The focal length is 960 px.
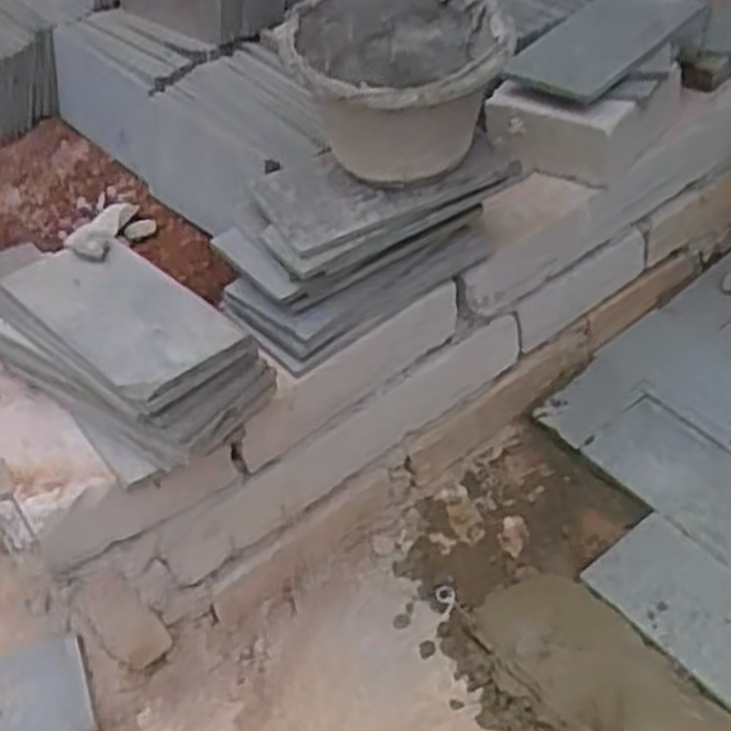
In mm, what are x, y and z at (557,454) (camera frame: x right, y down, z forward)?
(293, 135, 1471)

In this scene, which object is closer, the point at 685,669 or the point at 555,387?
the point at 685,669

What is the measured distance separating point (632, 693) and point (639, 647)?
2.37 inches

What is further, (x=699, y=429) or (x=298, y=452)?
(x=699, y=429)

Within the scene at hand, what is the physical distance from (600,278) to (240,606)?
713 mm

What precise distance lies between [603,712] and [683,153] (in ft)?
2.624

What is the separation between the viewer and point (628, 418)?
1452 mm

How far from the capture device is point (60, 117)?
5.339 ft

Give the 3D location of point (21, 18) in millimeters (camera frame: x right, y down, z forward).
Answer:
(-583, -586, 1648)

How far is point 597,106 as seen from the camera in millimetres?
1292

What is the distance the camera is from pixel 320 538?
4.429 feet

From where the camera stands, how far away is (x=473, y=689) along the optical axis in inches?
49.69

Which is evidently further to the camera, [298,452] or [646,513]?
[646,513]

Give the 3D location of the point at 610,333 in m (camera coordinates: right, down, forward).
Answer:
(0.388, -0.051, 1.533)

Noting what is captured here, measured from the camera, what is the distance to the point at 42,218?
4.981ft

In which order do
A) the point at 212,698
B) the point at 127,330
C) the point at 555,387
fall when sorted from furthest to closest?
the point at 555,387, the point at 212,698, the point at 127,330

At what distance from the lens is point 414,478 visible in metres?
1.423

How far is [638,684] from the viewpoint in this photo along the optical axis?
120.5cm

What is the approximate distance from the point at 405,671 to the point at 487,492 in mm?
297

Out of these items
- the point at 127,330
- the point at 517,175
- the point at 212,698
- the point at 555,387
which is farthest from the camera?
the point at 555,387

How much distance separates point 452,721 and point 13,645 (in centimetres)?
62.6

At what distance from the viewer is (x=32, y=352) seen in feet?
3.683

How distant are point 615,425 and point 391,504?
14.11 inches
